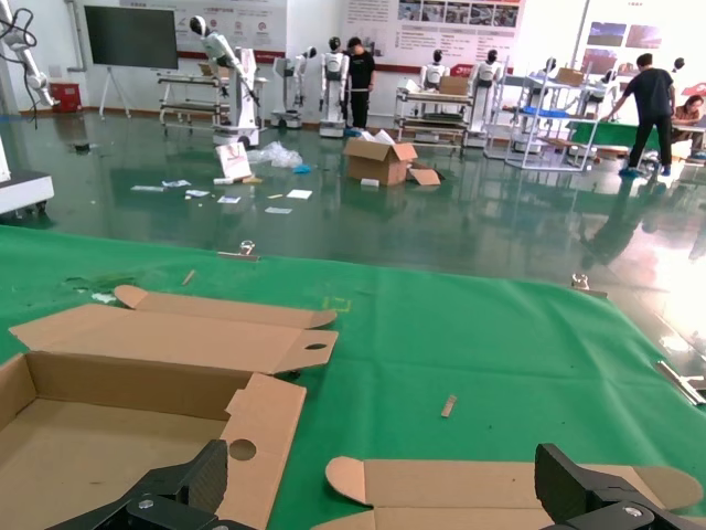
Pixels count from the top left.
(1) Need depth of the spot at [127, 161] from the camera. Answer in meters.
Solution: 4.30 m.
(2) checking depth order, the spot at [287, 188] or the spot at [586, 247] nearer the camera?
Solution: The spot at [586, 247].
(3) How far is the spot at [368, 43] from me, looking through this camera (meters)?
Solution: 6.00 m.
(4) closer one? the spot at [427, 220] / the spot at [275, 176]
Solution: The spot at [427, 220].
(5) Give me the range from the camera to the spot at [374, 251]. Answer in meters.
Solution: 2.90 m.
